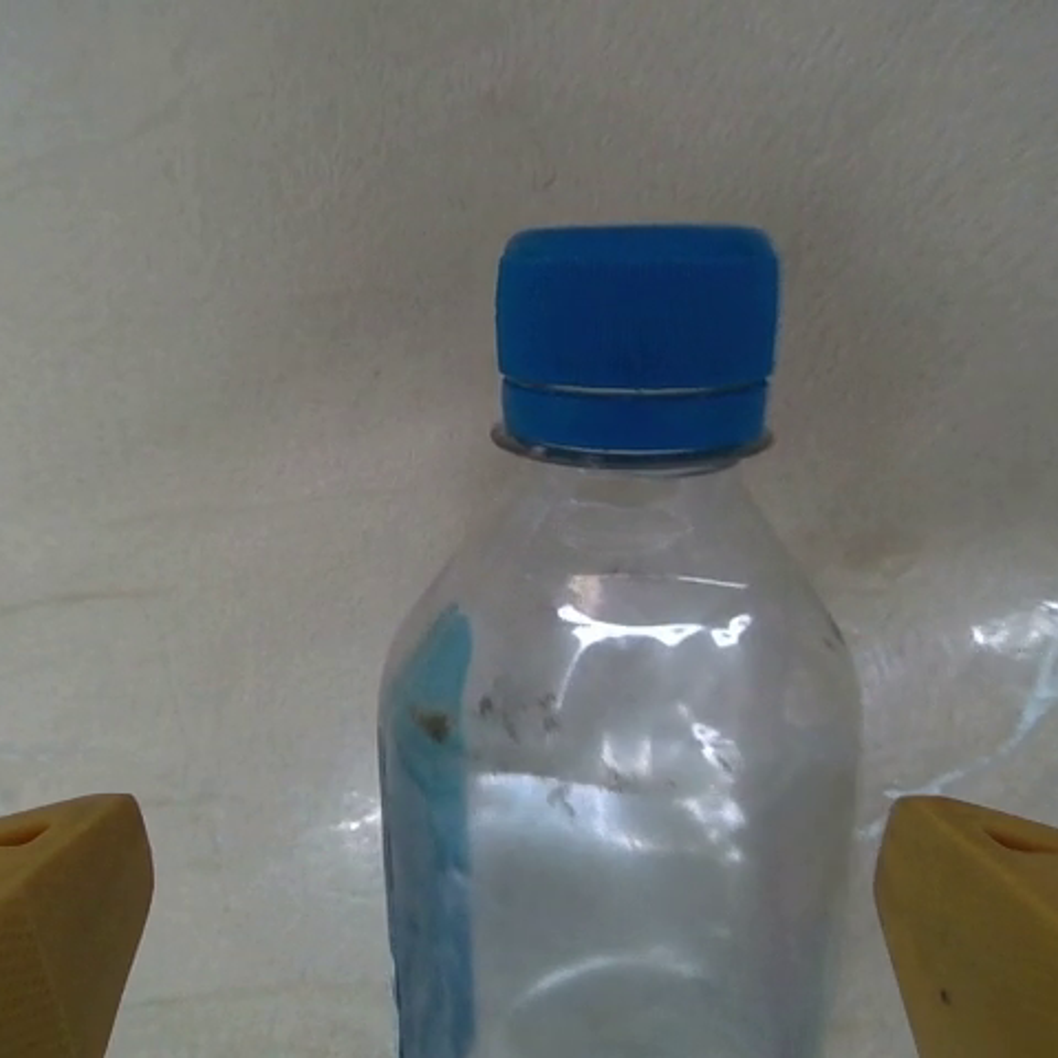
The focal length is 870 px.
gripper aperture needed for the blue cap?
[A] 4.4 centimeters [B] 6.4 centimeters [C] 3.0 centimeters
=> [C]
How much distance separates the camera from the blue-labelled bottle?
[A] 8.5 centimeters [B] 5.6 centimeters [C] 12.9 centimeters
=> [C]
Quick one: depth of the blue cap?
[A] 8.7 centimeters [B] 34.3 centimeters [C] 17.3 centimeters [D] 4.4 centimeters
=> [A]
